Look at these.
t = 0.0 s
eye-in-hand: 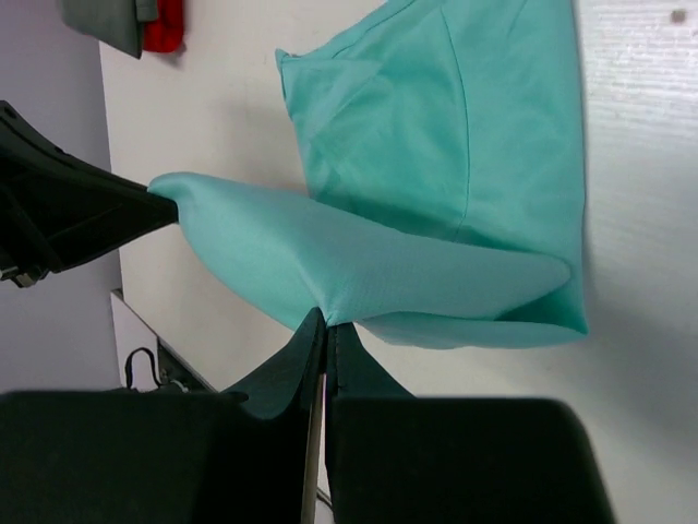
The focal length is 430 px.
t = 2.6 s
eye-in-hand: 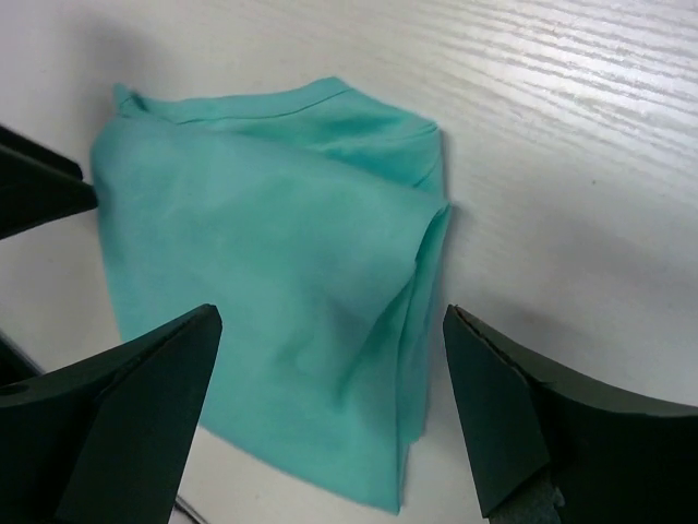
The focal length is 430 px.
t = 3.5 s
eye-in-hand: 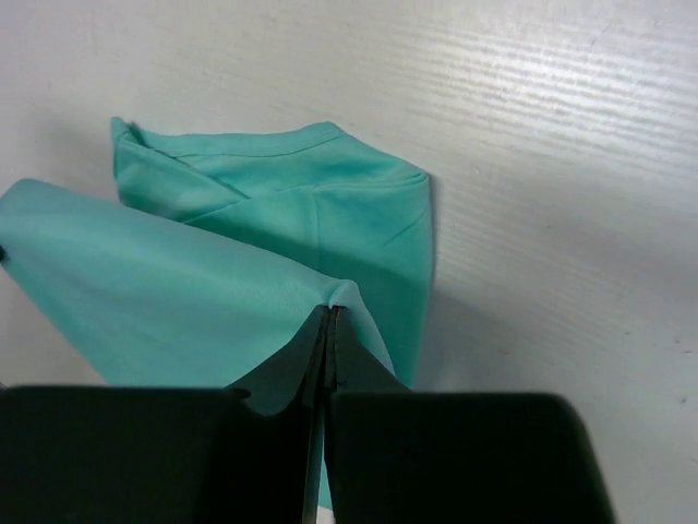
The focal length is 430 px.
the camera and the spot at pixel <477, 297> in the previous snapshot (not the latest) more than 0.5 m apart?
no
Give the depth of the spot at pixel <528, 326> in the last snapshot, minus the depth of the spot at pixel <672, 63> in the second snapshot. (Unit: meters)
0.053
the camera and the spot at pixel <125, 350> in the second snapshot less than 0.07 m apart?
no
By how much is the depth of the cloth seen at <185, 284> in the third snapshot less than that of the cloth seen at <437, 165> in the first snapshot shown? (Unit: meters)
0.103
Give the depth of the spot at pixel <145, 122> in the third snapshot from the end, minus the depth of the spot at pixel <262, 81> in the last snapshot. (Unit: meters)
0.335
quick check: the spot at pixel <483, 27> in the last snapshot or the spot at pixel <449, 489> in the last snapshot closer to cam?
spot at pixel <449, 489> in the last snapshot
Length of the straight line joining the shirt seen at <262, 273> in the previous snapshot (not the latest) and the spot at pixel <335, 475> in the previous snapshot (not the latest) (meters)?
0.134
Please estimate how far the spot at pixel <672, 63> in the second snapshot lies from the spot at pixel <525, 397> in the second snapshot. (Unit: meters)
0.151
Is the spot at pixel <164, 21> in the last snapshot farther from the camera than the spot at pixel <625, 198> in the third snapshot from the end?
yes
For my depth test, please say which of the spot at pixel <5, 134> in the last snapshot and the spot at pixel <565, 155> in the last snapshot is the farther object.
spot at pixel <5, 134> in the last snapshot
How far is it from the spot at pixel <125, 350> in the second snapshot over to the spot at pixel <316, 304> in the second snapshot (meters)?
0.133
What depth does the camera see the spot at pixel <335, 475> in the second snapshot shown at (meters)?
0.265
